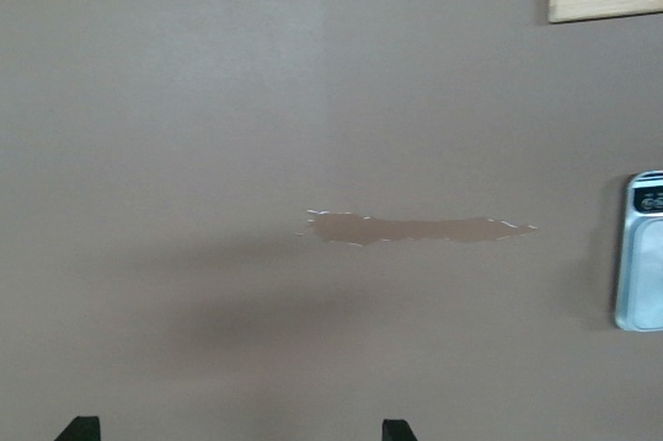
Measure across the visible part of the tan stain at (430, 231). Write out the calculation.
Physical size ≈ 26.5 cm
Edges: (309, 226), (522, 235)
Size in pixels = sqrt((522 - 309)^2 + (235 - 226)^2) = 213 px
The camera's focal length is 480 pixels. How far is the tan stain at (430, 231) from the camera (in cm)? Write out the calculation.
Depth = focal length * physical size / size in pixels = 480 * 26.5 / 213 = 59.7 cm
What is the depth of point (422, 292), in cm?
60.5
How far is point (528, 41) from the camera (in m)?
0.531
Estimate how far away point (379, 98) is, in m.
0.545
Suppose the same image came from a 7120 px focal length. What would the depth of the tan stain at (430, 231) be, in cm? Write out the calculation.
Depth = focal length * physical size / size in pixels = 7120 * 26.5 / 213 = 885.8 cm
